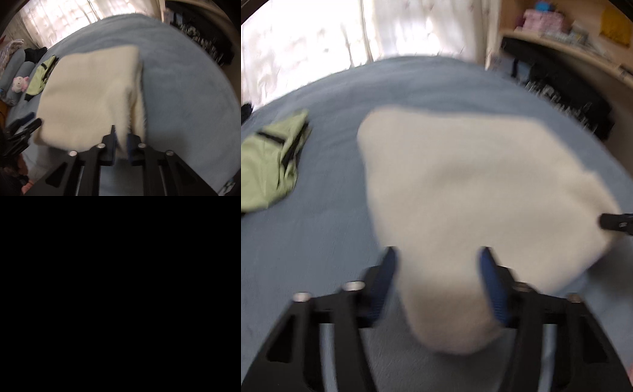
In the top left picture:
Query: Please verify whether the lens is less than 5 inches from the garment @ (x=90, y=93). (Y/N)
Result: N.
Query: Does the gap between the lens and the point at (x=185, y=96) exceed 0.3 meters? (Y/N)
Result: N.
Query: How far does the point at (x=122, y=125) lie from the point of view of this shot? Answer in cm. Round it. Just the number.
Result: 11
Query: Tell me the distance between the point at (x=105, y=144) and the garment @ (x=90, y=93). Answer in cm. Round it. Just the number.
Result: 10
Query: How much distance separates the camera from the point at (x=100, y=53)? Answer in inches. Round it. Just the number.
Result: 8
